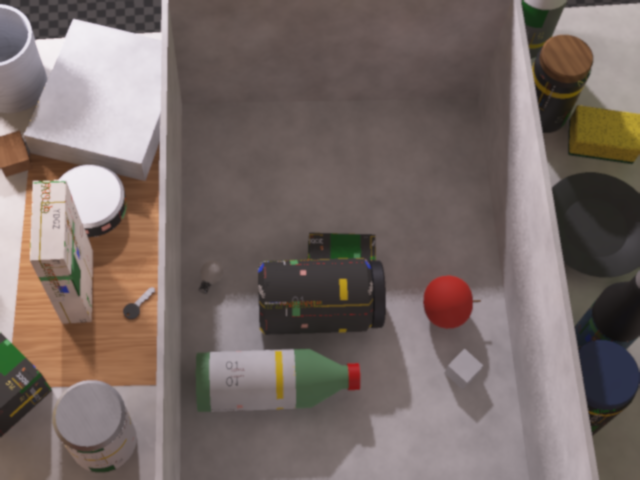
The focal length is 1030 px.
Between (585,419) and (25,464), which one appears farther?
(25,464)

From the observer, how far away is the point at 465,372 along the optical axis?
3.835ft

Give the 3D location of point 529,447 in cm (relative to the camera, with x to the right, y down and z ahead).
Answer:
(23.3, 23.1, 114.6)

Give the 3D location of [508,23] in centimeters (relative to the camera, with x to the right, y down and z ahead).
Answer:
(21.8, -25.0, 118.8)

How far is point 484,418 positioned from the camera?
1.177 meters

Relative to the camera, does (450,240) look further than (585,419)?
Yes

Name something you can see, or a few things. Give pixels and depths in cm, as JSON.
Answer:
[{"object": "block", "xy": [463, 369], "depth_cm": 117.0}, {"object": "jar", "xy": [321, 296], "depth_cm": 114.2}]

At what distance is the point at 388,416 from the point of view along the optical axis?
46.15 inches

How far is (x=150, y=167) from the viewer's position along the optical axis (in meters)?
1.293

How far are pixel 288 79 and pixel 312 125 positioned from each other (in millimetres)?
70

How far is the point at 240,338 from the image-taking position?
3.944 feet

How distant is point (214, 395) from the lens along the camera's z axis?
1.114m

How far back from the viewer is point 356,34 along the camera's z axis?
1.215m

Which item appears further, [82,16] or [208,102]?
[82,16]

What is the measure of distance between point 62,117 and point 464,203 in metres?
0.509

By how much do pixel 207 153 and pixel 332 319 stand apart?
0.967 feet

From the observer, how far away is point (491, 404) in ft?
3.885

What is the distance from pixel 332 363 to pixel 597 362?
11.21 inches
